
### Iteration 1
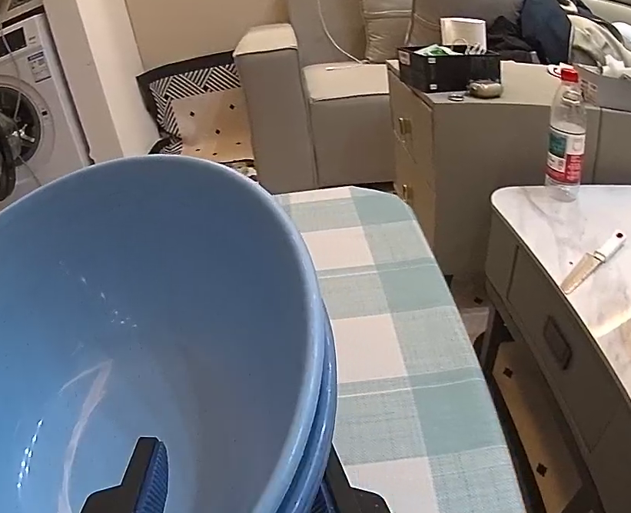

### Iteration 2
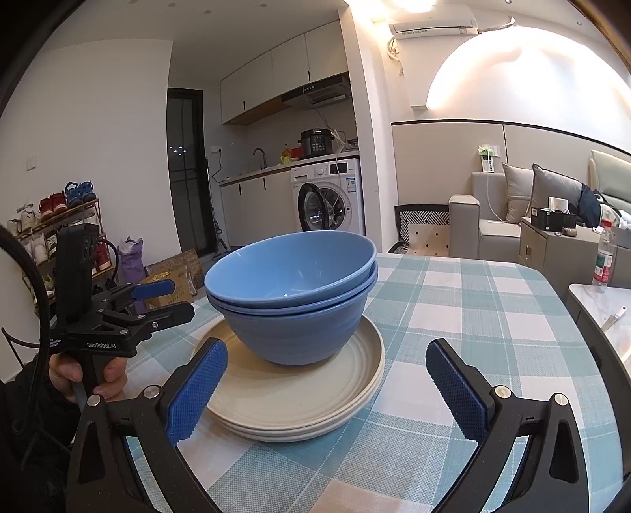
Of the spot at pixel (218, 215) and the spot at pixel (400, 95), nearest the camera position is the spot at pixel (400, 95).
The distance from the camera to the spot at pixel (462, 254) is 50.1 inches.
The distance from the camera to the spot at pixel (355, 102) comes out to 57.3 inches.
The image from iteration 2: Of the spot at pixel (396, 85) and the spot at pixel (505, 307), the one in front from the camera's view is the spot at pixel (505, 307).
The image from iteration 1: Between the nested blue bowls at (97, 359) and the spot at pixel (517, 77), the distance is 42.1 inches.
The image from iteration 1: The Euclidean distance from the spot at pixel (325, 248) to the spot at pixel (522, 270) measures 13.8 inches.
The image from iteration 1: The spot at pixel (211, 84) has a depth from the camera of 80.1 inches.
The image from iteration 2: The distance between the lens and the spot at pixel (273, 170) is 82.3 inches.
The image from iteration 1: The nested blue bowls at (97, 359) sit 6.7 inches from the camera.
